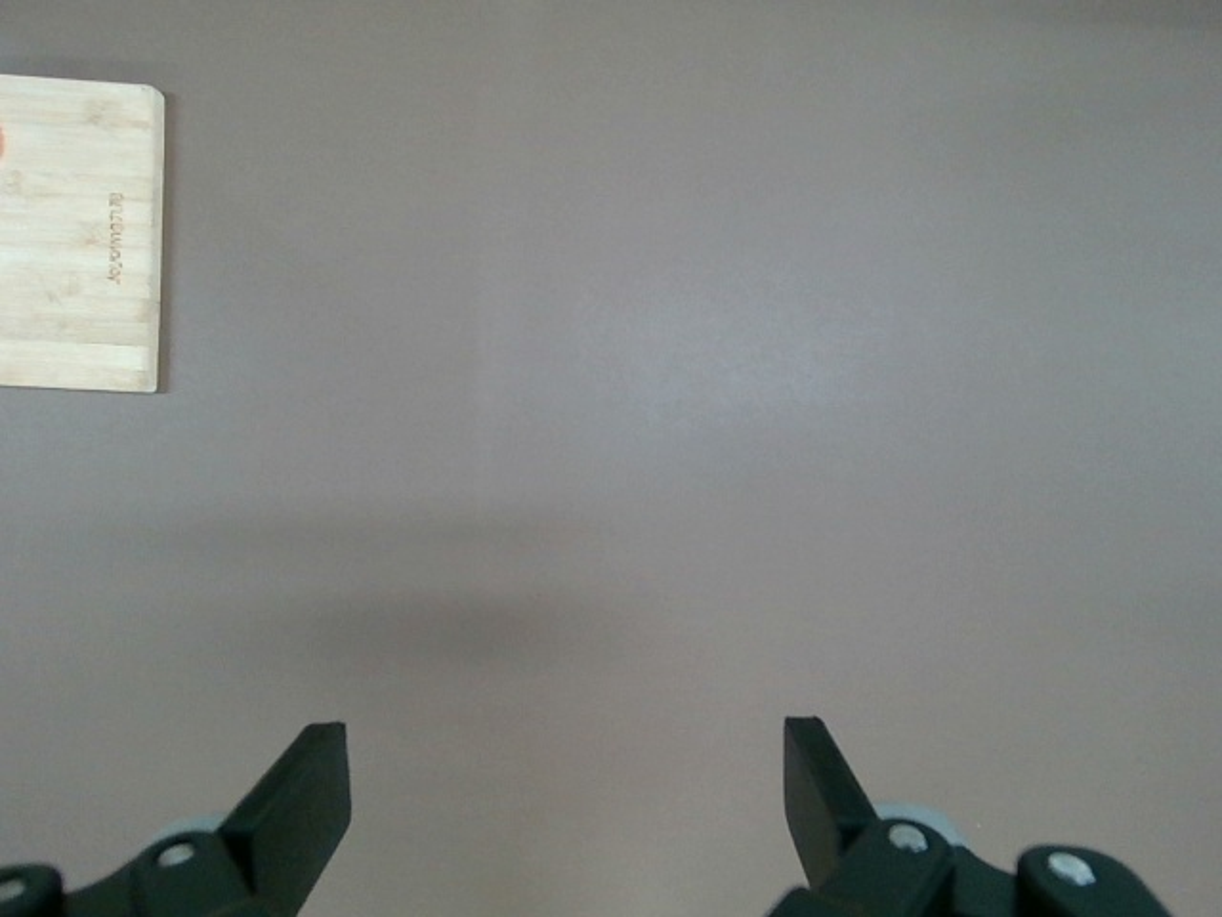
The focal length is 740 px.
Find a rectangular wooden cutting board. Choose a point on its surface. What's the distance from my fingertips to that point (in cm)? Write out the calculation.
Where the fingertips would meet: pixel (567, 730), depth ≈ 16.4 cm
Rectangular wooden cutting board: pixel (83, 144), depth ≈ 57.4 cm
Forward = object depth - fingertip depth = 57.4 - 16.4 = 41.0 cm
Right of the fingertips ≈ -40.7 cm
Down from the fingertips ≈ -30.8 cm
Distance = √(forward² + right² + down²) = √(41.0² + (-40.7)² + (-30.8)²) = 65.5 cm
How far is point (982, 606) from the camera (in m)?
0.62
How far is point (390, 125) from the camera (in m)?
0.59
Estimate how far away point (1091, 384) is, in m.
0.61
